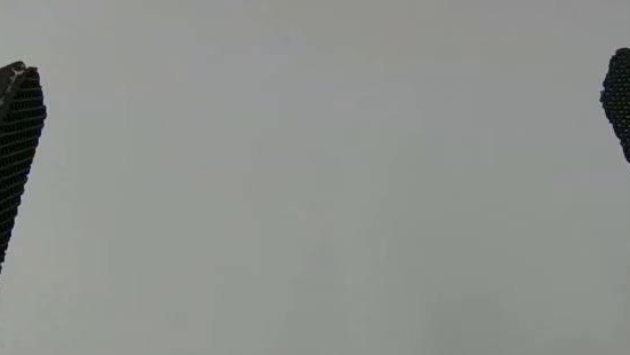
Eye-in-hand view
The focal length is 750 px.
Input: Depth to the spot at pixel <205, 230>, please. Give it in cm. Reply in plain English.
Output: The spot at pixel <205, 230> lies at roughly 28.1 cm from the camera.
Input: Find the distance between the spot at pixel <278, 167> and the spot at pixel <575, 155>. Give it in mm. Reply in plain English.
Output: Measured in 3D, the distance from the spot at pixel <278, 167> to the spot at pixel <575, 155> is 124 mm.
